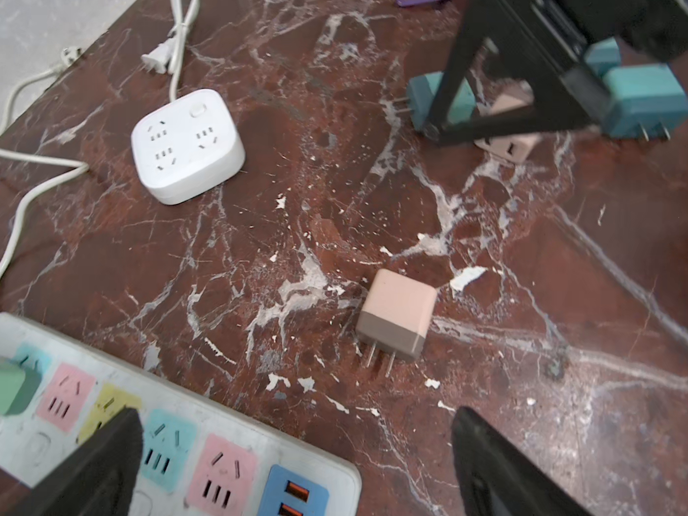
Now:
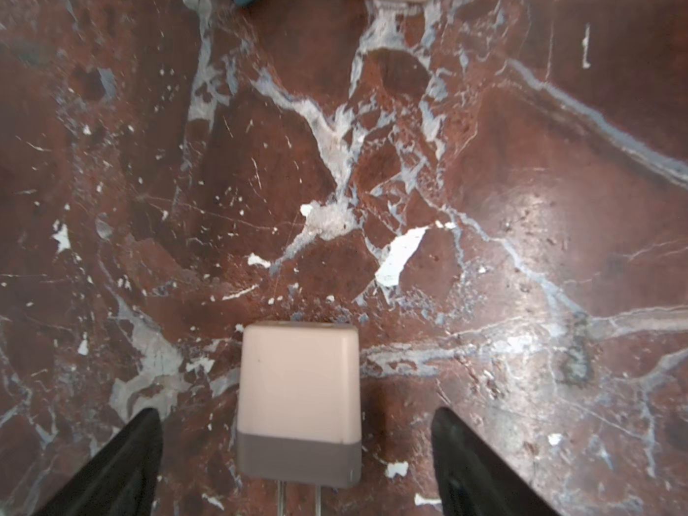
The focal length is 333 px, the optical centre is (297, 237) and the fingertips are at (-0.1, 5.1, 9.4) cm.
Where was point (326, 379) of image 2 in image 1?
[415, 303]
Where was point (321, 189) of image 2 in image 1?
[432, 229]
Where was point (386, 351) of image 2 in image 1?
[444, 321]
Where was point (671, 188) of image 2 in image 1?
[633, 298]
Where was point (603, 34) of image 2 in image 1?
[612, 212]
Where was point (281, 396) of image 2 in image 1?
[390, 301]
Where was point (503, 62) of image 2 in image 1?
[552, 206]
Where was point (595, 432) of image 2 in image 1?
[555, 406]
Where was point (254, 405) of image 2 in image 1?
[373, 300]
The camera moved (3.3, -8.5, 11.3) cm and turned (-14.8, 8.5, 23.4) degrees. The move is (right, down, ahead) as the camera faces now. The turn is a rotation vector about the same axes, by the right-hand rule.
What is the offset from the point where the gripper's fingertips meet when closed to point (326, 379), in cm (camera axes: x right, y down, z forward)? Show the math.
Same point in image 1: (415, 303)
Lens distortion: small
With the camera's turn undone = (415, 303) rotated by (14.8, -8.5, -23.4) degrees = (361, 177)
Shift in y = 177 - 379 = -202 px
Pixels from centre = 177 - 237 = -60 px
Depth = (focal length * move down - pixels from centre * move ahead) / shift = (333 * (-8.5) - (-60) * 11.3) / (-202) = (-2830.5 - (-678)) / (-202) = -2152.5 / (-202) = 10.7 cm
Right of the camera ≈ 0.9 cm
Down from the camera ≈ 4.2 cm
Offset = (right, down, depth) - fingertips = (0.9, 4.2, 10.7) - (-0.1, 5.1, 9.4) = (1.0, -0.9, 1.3) cm
Between the fingers? maybe
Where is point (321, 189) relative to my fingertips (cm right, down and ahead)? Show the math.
Same point in image 1: (432, 229)
Lens distortion: small
With the camera's turn undone = (432, 229) rotated by (14.8, -8.5, -23.4) degrees = (353, 100)
Shift in y = 100 - 189 = -89 px
Pixels from centre = 100 - 237 = -137 px
Depth = (focal length * move down - pixels from centre * move ahead) / shift = (333 * (-8.5) - (-137) * 11.3) / (-89) = (-2830.5 - (-1548.1)) / (-89) = -1282.4 / (-89) = 14.4 cm
Right of the camera = (x - centre x) * depth / focal length = (321 - 297) * 14.4 / 333 = 1.0 cm
Down from the camera = (y - centre y) * depth / focal length = (189 - 237) * 14.4 / 333 = -2.1 cm
Offset = (right, down, depth) - fingertips = (1.0, -2.1, 14.4) - (-0.1, 5.1, 9.4) = (1.1, -7.2, 5.0) cm
Between the fingers? no
